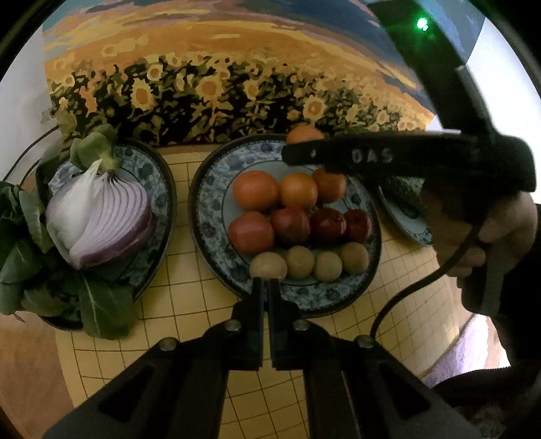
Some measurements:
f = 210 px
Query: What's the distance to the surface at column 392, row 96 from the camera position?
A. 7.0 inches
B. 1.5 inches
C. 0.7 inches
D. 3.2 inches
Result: A
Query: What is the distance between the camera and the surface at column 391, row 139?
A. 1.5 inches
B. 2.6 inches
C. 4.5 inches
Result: B
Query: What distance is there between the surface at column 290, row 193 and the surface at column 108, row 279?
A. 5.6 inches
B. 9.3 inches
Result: A
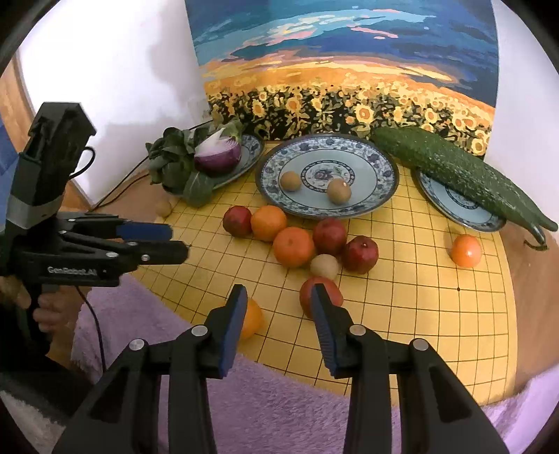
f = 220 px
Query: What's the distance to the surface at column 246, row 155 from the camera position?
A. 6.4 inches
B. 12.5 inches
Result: B
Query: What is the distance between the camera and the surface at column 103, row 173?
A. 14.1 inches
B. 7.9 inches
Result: A
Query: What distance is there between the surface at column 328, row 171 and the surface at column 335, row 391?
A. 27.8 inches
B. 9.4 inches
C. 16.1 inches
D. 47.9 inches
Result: B
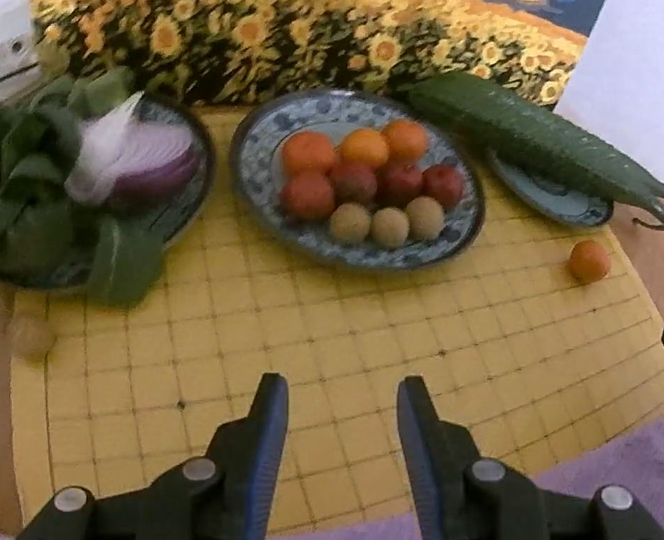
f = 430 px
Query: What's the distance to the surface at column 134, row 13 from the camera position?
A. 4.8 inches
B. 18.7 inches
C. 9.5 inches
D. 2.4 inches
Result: C
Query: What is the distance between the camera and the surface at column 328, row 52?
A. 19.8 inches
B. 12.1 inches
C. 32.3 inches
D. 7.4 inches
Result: B
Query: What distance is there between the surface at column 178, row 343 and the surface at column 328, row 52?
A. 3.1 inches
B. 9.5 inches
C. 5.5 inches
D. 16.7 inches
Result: B
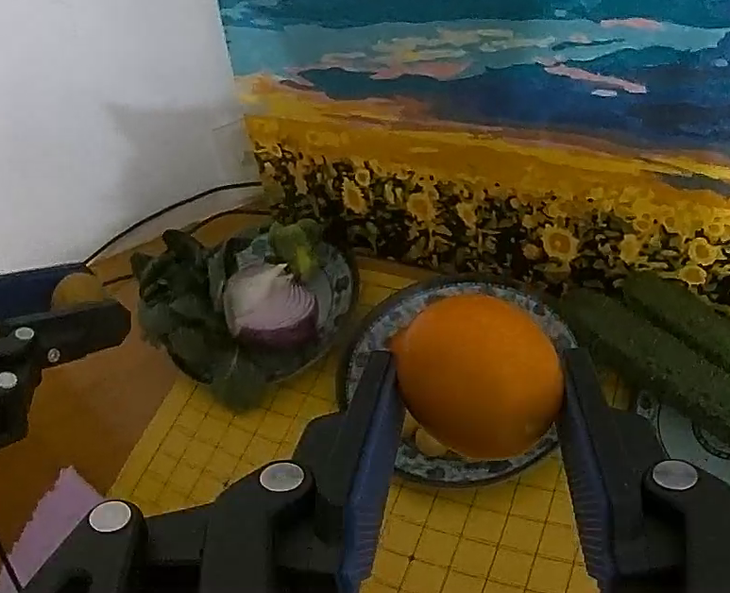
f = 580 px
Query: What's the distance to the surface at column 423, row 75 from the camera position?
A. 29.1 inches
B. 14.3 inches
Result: B
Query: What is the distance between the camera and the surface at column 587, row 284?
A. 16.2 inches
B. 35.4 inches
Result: A
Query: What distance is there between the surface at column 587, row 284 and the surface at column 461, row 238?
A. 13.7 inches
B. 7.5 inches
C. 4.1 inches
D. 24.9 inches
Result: C
